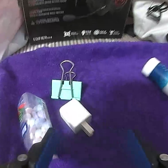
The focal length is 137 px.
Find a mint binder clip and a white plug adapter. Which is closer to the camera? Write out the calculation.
Mint binder clip: pixel (66, 89), depth ≈ 18.4 cm
White plug adapter: pixel (76, 116), depth ≈ 15.1 cm
Comparison: 15.1 < 18.4
Closer: white plug adapter
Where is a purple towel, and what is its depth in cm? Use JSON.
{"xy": [118, 78], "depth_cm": 22.0}
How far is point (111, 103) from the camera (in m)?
0.194
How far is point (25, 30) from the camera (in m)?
0.232
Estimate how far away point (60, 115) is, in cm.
17.6
